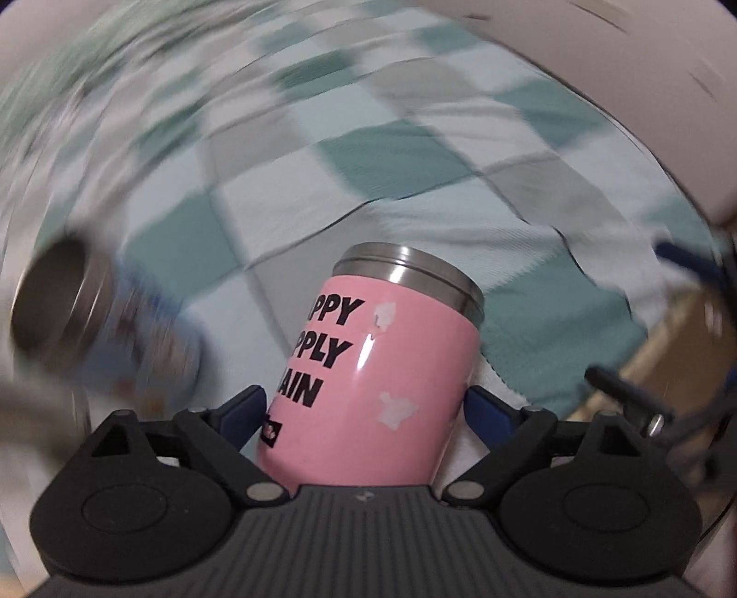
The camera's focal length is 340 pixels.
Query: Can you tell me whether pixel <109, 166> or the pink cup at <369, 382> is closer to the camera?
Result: pink cup at <369, 382>
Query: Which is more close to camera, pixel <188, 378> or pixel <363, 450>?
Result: pixel <363, 450>
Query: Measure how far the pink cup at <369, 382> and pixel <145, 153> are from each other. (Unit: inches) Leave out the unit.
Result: 15
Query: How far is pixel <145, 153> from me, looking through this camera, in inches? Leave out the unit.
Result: 12
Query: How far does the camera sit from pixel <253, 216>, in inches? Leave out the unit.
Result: 10
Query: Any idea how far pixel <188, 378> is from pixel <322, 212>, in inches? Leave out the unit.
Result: 6
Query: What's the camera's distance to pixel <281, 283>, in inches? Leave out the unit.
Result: 9
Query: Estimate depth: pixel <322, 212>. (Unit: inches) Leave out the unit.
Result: 10
